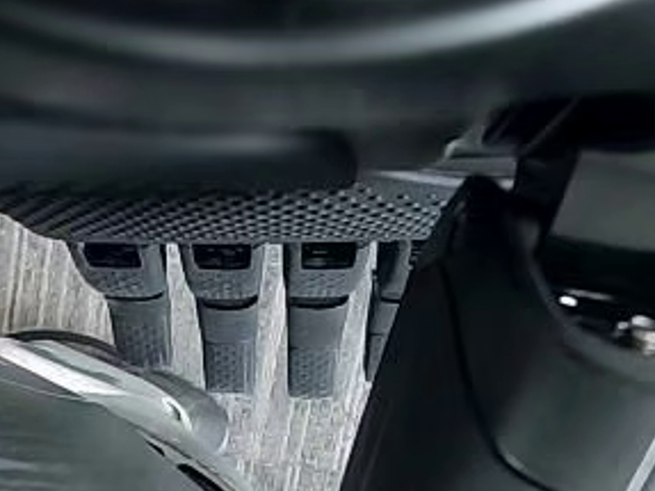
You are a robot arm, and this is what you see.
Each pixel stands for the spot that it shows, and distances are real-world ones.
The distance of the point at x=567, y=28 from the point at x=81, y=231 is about 0.07 m.
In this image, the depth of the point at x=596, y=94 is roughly 0.06 m.
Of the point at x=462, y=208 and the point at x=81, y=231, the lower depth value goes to the point at x=462, y=208.
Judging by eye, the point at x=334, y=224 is 0.09 m from the camera.
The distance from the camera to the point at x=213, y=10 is 0.05 m.
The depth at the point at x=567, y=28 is 0.05 m.
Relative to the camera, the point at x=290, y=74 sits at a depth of 0.05 m.
